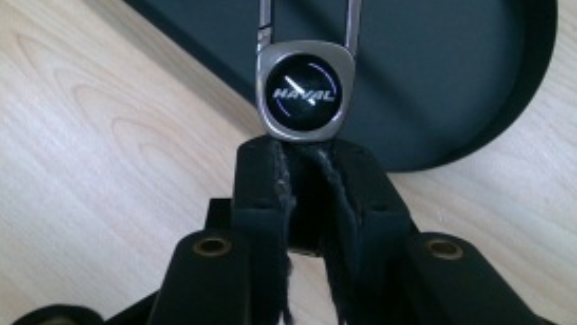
**point x=434, y=243 vs the tray at x=470, y=34, which is further away
Options: point x=434, y=243 | the tray at x=470, y=34**
the tray at x=470, y=34

**Can you tell me which is farther away, the fob at x=309, y=66 or point x=64, y=292?
Options: point x=64, y=292 | the fob at x=309, y=66**
point x=64, y=292

**Could you estimate how far point x=563, y=271 is from the camera?
Options: 253 mm | 126 mm**
253 mm

**Estimate the camera's range to point x=451, y=171.
Options: 167 mm | 253 mm**
253 mm

**Which has the larger distance to the camera, point x=282, y=250 or point x=385, y=115?
Options: point x=385, y=115 | point x=282, y=250**
point x=385, y=115

**how far is it the fob at x=309, y=66 to the tray at x=470, y=34
Options: 102 mm | 50 mm | 206 mm | 416 mm**
206 mm

**distance camera point x=138, y=22
Options: 129 mm | 254 mm**
254 mm

